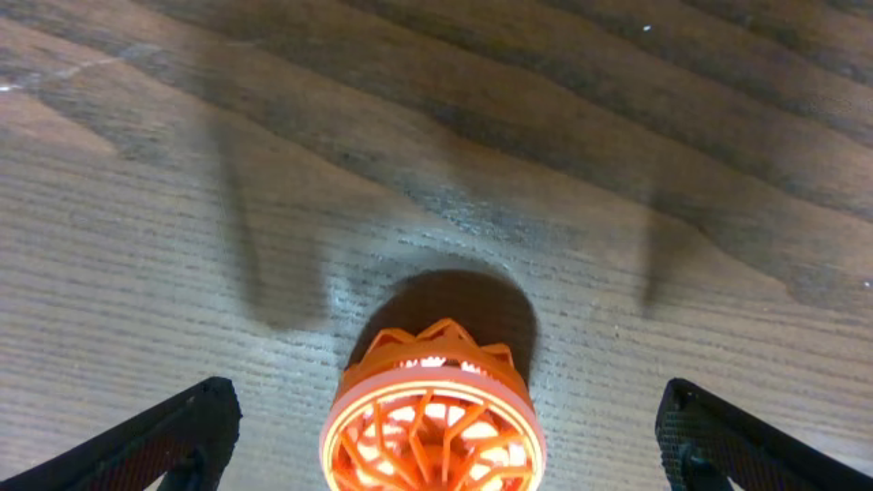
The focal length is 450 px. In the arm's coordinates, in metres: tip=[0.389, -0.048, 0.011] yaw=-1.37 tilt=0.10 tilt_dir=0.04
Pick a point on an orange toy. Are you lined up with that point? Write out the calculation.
Orange toy: at (435, 418)
Spot straight below the gripper: (435, 403)
Offset right in the image ≈ 0.001 m
Offset up in the image ≈ -0.002 m
Image right, in the arm's axes = (cos(yaw), sin(yaw)) = (cos(-1.37), sin(-1.37)) = (0.199, -0.980)
Image up, in the arm's axes = (-sin(yaw), cos(yaw)) = (0.980, 0.199)
Move = offset right × image right + offset up × image up = 0.001 × (0.199, -0.980) + (-0.002) × (0.980, 0.199) = (-0.002, -0.001) m
Goal = tip + move = (0.389, -0.048) + (-0.002, -0.001) = (0.387, -0.049) m
Distance to move = √((-0.002)² + (-0.001)²) = 0.002 m
Lined up (within 0.02 m)? 0.002 < 0.02, so yes
